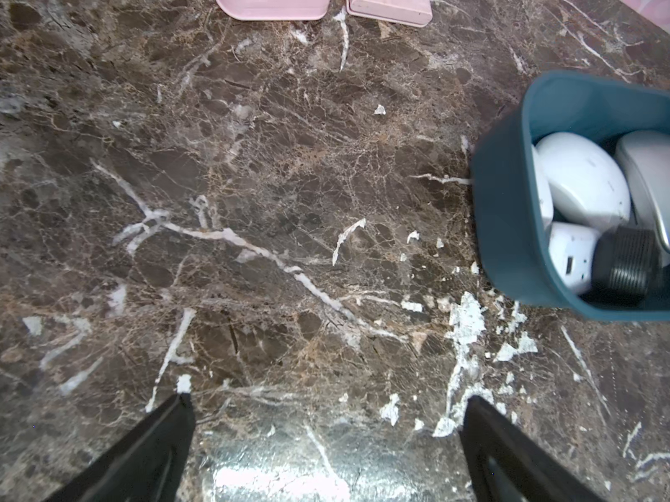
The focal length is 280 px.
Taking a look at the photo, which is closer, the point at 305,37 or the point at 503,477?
the point at 503,477

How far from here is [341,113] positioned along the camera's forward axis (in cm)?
22.3

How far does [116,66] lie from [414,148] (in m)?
0.220

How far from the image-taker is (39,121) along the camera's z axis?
15.9 cm

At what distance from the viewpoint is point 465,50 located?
0.278 metres

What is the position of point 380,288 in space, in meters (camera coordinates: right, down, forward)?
(0.033, 0.026, 0.209)

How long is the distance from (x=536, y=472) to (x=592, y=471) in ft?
0.886

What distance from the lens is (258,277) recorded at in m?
0.183

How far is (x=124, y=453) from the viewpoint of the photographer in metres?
0.065

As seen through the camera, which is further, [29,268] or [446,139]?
[446,139]

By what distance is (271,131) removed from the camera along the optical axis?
0.202 m

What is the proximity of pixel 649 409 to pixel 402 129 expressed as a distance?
0.333m

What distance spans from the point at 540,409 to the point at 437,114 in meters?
0.247

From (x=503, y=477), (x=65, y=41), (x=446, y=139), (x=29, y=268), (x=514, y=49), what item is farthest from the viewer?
(x=514, y=49)

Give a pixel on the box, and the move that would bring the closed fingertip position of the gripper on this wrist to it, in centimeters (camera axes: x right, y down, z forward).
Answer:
(503,217), offset (12.6, -7.3, 11.4)

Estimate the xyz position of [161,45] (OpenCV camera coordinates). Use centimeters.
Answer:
(-11.9, -13.2, 18.8)

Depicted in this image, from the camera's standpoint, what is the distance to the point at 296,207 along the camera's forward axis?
0.653 ft

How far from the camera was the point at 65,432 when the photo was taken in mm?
141
